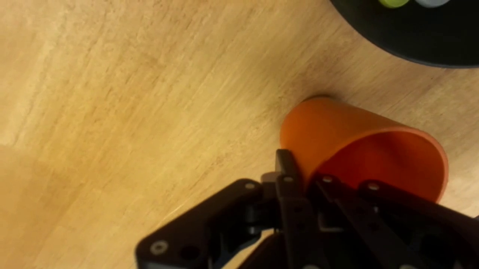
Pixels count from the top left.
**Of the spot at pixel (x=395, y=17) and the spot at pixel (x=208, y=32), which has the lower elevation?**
The spot at pixel (x=208, y=32)

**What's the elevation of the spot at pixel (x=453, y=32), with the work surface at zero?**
4.3 centimetres

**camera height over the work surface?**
20.0 centimetres

